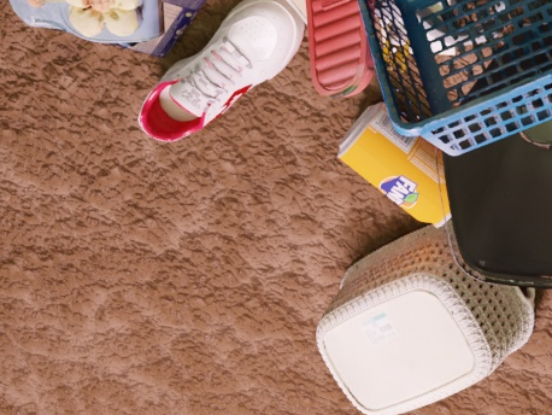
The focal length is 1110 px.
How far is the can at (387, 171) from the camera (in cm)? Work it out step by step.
Endpoints: (347, 133), (450, 216)
Actual size ≈ 14.7 cm
Size in pixels = √((450 − 347)² + (216 − 133)²) = 132 px
Depth = focal length × actual size ÷ size in pixels = 1110 × 14.7 ÷ 132 = 123.6 cm
